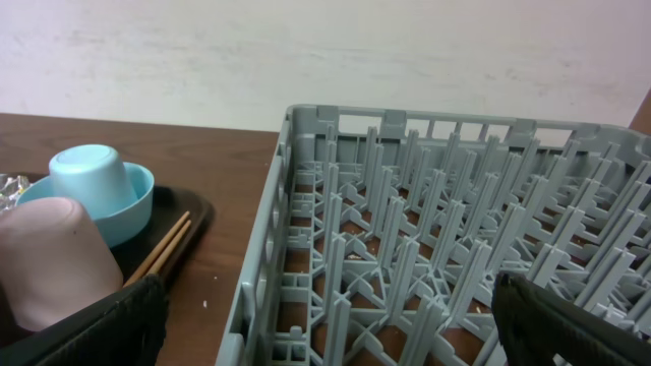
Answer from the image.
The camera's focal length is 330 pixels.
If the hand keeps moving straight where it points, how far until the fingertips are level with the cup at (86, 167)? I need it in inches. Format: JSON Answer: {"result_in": 7.9}
